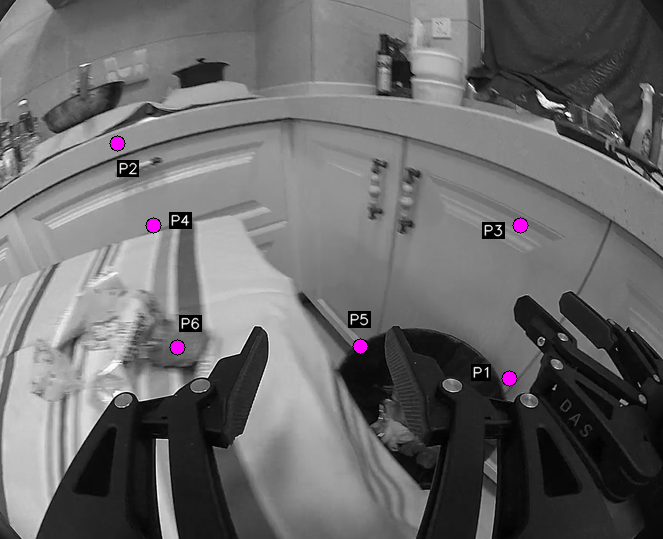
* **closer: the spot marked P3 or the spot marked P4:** The spot marked P3
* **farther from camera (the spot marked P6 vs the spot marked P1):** The spot marked P1
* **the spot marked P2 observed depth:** 0.42 m
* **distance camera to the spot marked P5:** 0.43 m
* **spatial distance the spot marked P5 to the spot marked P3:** 0.30 m
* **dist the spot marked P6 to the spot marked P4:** 0.56 m
